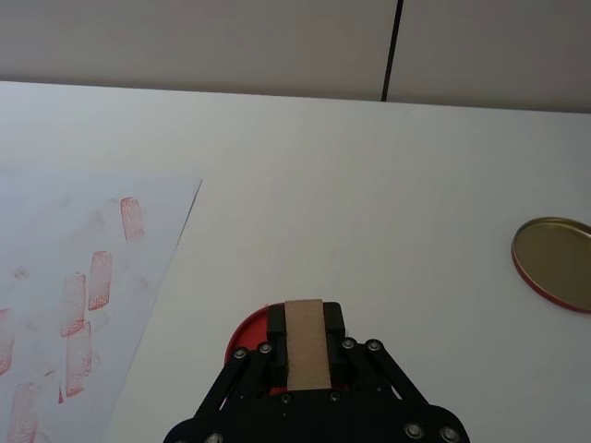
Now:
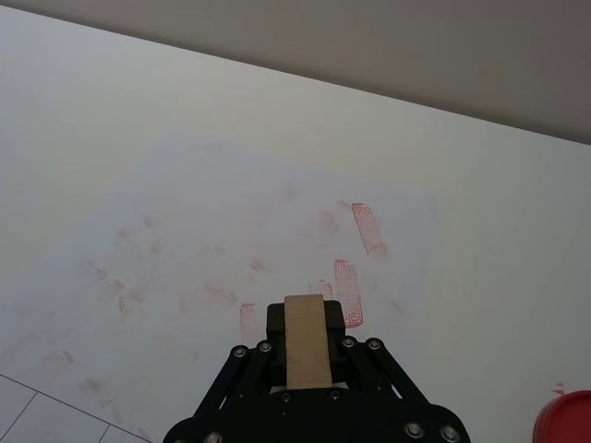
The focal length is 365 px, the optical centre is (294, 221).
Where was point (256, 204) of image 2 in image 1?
[30, 218]
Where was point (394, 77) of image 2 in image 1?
[179, 76]
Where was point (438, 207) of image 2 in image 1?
[199, 186]
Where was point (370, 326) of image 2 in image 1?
[115, 303]
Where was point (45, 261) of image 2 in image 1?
out of view
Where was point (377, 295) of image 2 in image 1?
[126, 276]
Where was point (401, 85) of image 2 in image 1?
[188, 83]
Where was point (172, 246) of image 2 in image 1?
out of view
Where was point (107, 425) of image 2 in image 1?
out of view
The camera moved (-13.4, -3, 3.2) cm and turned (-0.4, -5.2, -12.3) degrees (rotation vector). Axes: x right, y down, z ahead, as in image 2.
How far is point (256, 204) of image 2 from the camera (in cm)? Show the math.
Same point in image 1: (30, 218)
Lens distortion: small
Corrected for the turn = (30, 218) rotated by (0.4, 5.2, 12.3) degrees = (84, 166)
Shift in x = 84 − 256 = -172 px
Pixels from centre = 84 − 294 = -210 px
Depth = (focal length × move right − pixels from centre × move ahead) ÷ shift = (365 × (-13.4) − (-210) × 3.2) ÷ (-172) = (-4891 − (-672)) ÷ (-172) = -4219 ÷ (-172) = 24.5 cm
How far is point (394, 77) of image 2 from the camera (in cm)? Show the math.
Same point in image 1: (179, 76)
Lens distortion: small
Corrected for the turn = (179, 76) rotated by (0.4, 5.2, 12.3) degrees = (247, 59)
Shift in x = 247 − 394 = -147 px
Pixels from centre = 247 − 294 = -47 px
Depth = (focal length × move right − pixels from centre × move ahead) ÷ shift = (365 × (-13.4) − (-47) × 3.2) ÷ (-147) = (-4891 − (-150.4)) ÷ (-147) = -4740.6 ÷ (-147) = 32.2 cm
